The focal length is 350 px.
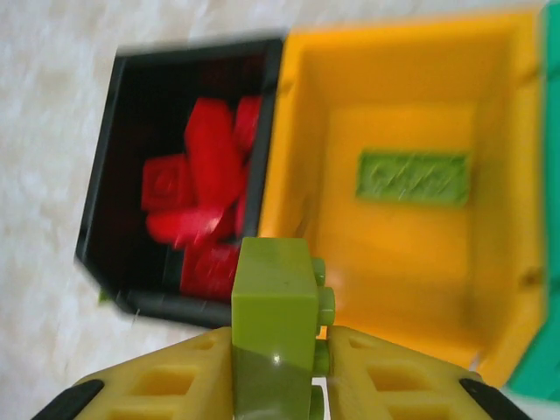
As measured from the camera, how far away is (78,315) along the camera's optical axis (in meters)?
0.300

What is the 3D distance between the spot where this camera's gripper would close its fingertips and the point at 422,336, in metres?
0.118

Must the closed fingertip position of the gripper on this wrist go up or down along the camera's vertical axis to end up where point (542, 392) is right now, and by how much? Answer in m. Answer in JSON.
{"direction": "down", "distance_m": 0.048}

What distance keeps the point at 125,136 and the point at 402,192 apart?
18.3 centimetres

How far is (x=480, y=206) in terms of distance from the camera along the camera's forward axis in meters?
0.196

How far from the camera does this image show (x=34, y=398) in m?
0.300

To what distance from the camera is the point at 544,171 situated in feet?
0.475

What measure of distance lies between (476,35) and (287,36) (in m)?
0.095

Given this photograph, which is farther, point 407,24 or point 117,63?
point 117,63

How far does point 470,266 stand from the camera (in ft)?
0.679

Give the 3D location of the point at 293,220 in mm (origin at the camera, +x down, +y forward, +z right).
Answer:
(4, 196, 8)

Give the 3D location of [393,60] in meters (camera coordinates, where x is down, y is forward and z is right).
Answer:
(-0.086, 0.192, 0.064)

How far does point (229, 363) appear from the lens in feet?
0.252

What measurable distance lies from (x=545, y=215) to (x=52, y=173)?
394 millimetres

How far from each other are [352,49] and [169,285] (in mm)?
204

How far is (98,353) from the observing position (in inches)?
11.30

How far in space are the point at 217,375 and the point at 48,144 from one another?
1.233 ft

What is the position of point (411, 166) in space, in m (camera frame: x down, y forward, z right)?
(-0.029, 0.213, 0.081)

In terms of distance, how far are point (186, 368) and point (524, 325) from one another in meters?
0.147

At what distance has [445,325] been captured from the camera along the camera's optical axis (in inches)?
7.92

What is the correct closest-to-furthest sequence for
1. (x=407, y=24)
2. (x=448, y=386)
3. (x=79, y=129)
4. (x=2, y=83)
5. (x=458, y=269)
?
(x=448, y=386), (x=407, y=24), (x=458, y=269), (x=79, y=129), (x=2, y=83)

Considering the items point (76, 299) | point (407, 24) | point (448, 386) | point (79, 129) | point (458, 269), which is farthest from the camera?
point (79, 129)

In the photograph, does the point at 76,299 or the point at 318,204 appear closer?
the point at 318,204

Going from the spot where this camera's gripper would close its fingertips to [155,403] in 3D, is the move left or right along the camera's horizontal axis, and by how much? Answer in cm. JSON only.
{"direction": "left", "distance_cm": 2.2}

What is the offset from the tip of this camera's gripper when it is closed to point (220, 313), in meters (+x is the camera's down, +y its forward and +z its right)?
(0.026, 0.118, -0.037)

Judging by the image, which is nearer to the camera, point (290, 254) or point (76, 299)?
point (290, 254)

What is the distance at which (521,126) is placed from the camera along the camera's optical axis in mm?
153
